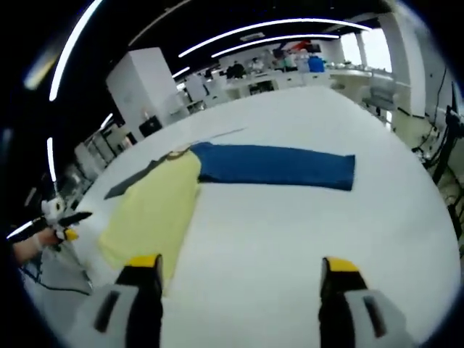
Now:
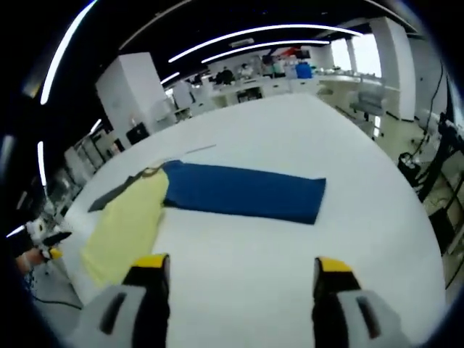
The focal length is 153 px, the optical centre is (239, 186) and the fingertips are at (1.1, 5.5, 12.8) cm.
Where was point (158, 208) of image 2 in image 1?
[192, 185]
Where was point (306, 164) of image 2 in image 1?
[333, 144]
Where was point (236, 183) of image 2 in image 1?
[273, 158]
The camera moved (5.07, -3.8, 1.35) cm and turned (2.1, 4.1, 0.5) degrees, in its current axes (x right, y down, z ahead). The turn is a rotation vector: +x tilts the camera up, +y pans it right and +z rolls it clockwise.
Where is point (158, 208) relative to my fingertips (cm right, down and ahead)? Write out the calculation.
In image 1: (192, 185)
Lens distortion: too large to triangulate
Estimated depth ≈ 29.3 cm
Right of the camera ≈ -17.5 cm
Down from the camera ≈ 4.6 cm
From the fingertips = (right, down, depth) - fingertips = (-17.5, 4.6, 29.3) - (1.1, 5.5, 12.8) = (-18.6, -0.9, 16.5) cm
If I closed now, would that point be between the fingertips? no
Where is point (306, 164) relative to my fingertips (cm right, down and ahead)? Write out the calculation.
In image 1: (333, 144)
Lens distortion: too large to triangulate
Estimated depth ≈ 27.3 cm
Right of the camera ≈ 12.9 cm
Down from the camera ≈ -4.4 cm
From the fingertips = (right, down, depth) - fingertips = (12.9, -4.4, 27.3) - (1.1, 5.5, 12.8) = (11.8, -9.9, 14.5) cm
If I closed now, would that point be between the fingertips? no
